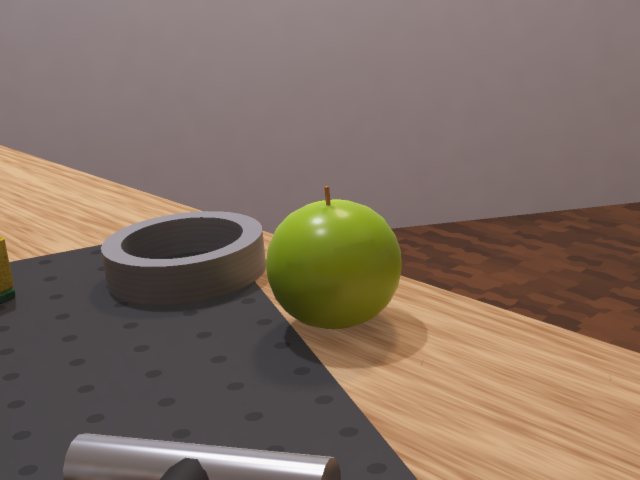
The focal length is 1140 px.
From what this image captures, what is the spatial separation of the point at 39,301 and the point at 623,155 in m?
2.753

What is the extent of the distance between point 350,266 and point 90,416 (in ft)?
0.484

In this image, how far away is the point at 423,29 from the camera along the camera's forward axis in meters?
3.081

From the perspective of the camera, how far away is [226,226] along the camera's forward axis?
73.9 centimetres

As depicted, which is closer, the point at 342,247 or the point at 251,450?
the point at 251,450

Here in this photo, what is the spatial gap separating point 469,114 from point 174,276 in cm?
257.6

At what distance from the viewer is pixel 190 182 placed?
3179 mm

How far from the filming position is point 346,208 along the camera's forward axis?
1.967 feet

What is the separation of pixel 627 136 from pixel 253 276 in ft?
8.854

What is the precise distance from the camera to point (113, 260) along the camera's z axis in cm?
68.2

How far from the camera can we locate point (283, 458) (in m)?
0.442

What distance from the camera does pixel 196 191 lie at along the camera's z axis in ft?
10.461

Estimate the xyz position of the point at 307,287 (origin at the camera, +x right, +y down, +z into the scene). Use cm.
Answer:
(-0.6, 2.4, 58.4)

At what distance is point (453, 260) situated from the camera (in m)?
2.981

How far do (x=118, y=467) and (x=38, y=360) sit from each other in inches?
6.85

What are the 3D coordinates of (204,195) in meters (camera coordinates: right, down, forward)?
(-0.322, -0.124, 3.194)

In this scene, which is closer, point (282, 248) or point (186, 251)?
point (282, 248)

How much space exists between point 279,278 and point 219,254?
0.090 meters

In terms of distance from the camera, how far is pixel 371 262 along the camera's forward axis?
23.02 inches

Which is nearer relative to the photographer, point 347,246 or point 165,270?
point 347,246

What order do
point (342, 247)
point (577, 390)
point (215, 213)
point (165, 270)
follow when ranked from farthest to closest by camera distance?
point (215, 213), point (165, 270), point (342, 247), point (577, 390)

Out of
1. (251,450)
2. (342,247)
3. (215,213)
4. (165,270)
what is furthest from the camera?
(215,213)

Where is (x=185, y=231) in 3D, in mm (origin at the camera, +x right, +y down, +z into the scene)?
(-88, -6, 750)
